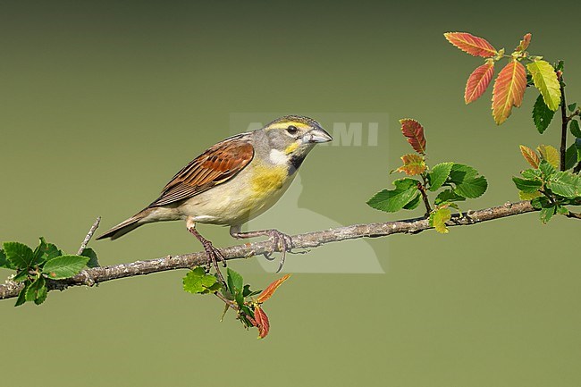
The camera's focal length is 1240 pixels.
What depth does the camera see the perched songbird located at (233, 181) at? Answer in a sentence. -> As far as I can tell, the perched songbird located at (233, 181) is 71.8 centimetres from the camera.
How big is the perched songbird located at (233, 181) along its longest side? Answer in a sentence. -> Measured along its longest side, the perched songbird located at (233, 181) is about 14.3 centimetres.
